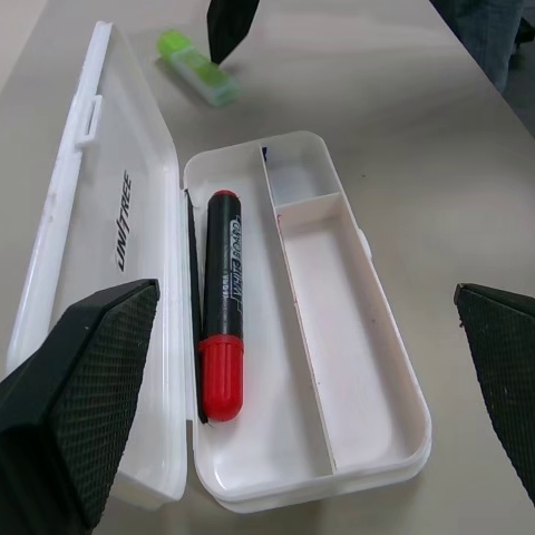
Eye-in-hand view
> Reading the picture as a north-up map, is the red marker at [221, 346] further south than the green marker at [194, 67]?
yes
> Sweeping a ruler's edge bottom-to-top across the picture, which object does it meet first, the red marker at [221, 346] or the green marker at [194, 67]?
the red marker
